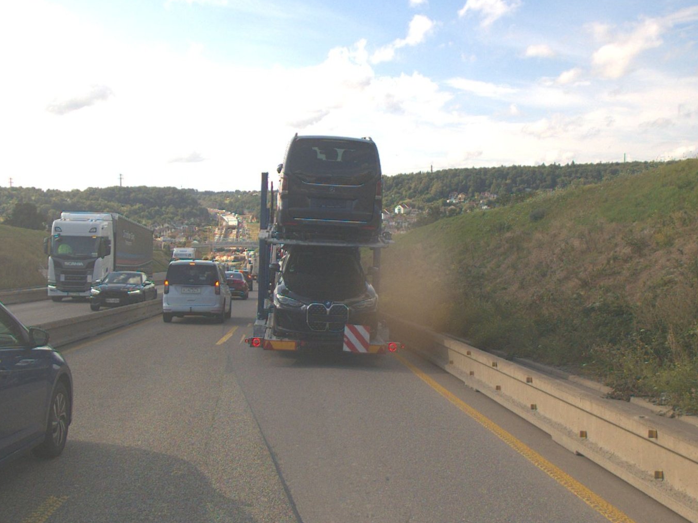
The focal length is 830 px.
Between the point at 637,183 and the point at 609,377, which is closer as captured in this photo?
the point at 609,377

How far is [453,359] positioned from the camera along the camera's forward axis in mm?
13328

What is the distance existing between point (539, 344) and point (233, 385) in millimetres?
7199

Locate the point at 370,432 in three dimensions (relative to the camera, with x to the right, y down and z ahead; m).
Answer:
(0.22, 1.62, 8.23)

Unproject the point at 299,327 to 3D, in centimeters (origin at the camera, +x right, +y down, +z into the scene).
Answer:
(-82, 105, 1376)

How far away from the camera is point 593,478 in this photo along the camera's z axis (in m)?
6.49

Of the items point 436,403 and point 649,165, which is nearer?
point 436,403

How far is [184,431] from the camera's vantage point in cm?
810

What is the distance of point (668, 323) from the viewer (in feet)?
41.6

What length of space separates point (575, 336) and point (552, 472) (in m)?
9.12

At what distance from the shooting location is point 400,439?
788cm

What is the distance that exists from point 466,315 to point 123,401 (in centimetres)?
1233

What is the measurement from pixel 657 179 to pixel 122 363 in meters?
27.6

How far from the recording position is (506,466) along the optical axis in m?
6.91

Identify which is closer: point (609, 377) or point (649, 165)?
point (609, 377)

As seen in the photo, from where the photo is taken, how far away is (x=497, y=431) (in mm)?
8401

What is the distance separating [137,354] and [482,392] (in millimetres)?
7128

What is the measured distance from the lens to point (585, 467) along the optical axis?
22.5 ft

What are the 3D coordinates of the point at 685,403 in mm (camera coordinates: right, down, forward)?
(3806, 1543, 9550)

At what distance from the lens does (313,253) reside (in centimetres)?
1549

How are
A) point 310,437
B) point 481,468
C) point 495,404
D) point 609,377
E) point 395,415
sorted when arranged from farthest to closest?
point 609,377
point 495,404
point 395,415
point 310,437
point 481,468

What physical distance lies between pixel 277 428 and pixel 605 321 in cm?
920

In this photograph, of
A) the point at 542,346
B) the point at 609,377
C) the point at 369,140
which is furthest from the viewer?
the point at 542,346
